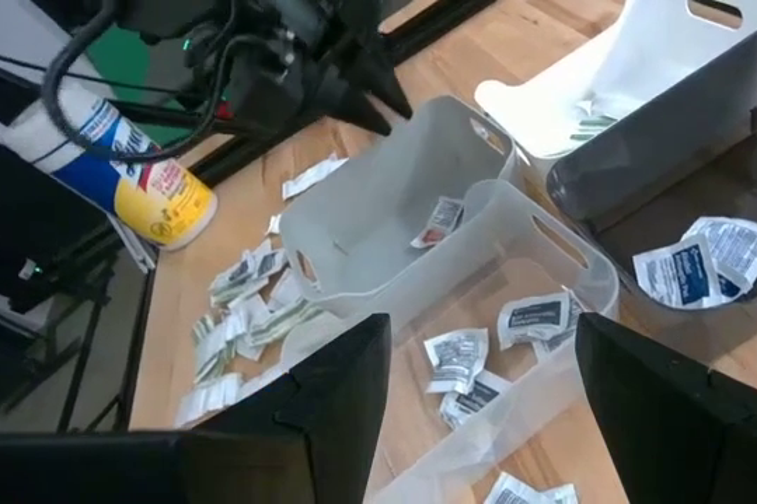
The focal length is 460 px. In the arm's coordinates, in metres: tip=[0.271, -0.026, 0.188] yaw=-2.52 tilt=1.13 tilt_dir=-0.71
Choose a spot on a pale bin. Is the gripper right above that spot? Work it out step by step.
Pale bin: at (398, 226)
Going straight down, the gripper lands: below the picture
Gap right in the picture ≈ -0.159 m
Gap up in the picture ≈ 0.261 m
Picture right, in the arm's axes = (cos(yaw), sin(yaw)) = (cos(-2.52), sin(-2.52)) = (-0.813, -0.582)
Picture up, in the arm's axes = (-sin(yaw), cos(yaw)) = (0.582, -0.813)
Move = gap right × picture right + gap up × picture up = -0.159 × (-0.813, -0.582) + 0.261 × (0.582, -0.813) = (0.281, -0.120) m
New position = tip + move = (0.271, -0.026) + (0.281, -0.120) = (0.552, -0.146) m
Length of the move = √(0.281² + (-0.120)²) = 0.306 m
Lined up (within 0.02 m)? 0.306 ≥ 0.02, so no
